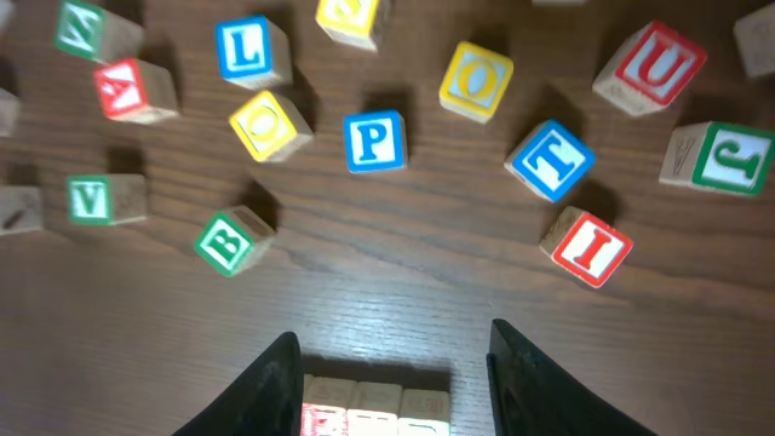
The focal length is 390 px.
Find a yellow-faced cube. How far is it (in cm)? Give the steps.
Pixel: (270, 126)
Endpoints: (245, 146), (296, 108)
Size in pixels = sqrt((296 - 245)**2 + (146 - 108)**2) = 64 px
Physical size ~ 3.6 cm
Depth = focal length * physical size / size in pixels = 390 * 3.6 / 64 = 21.9 cm
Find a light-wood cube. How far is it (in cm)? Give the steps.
Pixel: (19, 198)
Endpoints: (21, 187), (21, 231)
Size in pixels = 231 - 187 = 44 px
Physical size ~ 3.1 cm
Depth = focal length * physical size / size in pixels = 390 * 3.1 / 44 = 27.5 cm
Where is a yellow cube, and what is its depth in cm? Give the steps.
Pixel: (351, 18)
Endpoints: (320, 25), (384, 25)
Size in pixels = 384 - 320 = 64 px
Physical size ~ 3.5 cm
Depth = focal length * physical size / size in pixels = 390 * 3.5 / 64 = 21.3 cm
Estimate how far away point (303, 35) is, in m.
0.237
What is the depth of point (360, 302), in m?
0.253
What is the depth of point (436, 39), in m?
0.225
